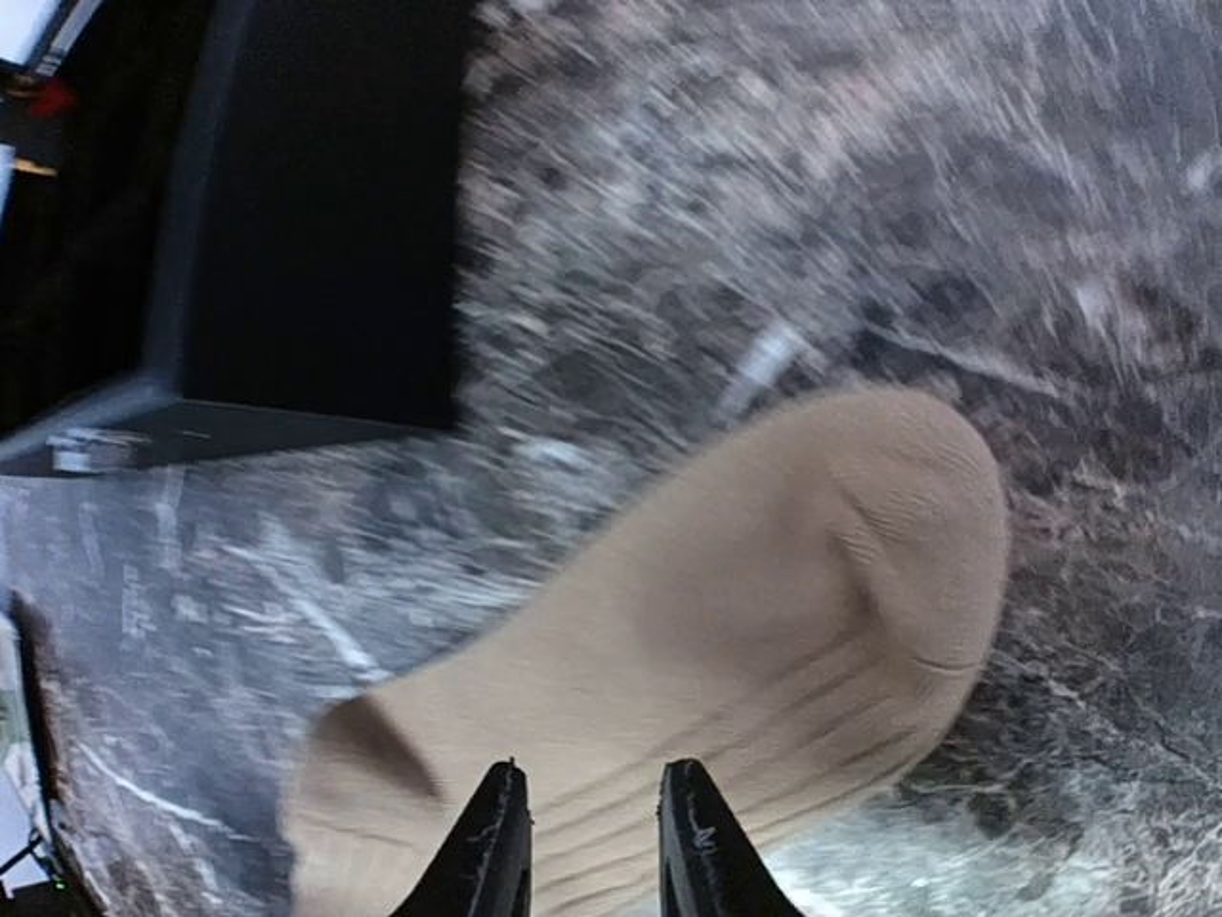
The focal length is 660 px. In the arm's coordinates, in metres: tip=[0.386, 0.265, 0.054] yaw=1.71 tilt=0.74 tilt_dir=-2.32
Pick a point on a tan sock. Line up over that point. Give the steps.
Tan sock: at (783, 621)
Spot straight below the gripper: (673, 738)
Error right in the picture ≈ 0.022 m
Error up in the picture ≈ 0.024 m
Picture right, in the arm's axes = (cos(yaw), sin(yaw)) = (cos(1.71), sin(1.71)) = (-0.139, 0.990)
Picture up, in the arm's axes = (-sin(yaw), cos(yaw)) = (-0.990, -0.139)
Move = error right * picture right + error up * picture up = 0.022 * (-0.139, 0.990) + 0.024 * (-0.990, -0.139) = (-0.027, 0.018) m
Target = tip + move = (0.386, 0.265) + (-0.027, 0.018) = (0.359, 0.283) m
Distance to move = sqrt((-0.027)^2 + 0.018^2) = 0.032 m
Lined up before moving (within 0.02 m)? 0.032 >= 0.02, so no
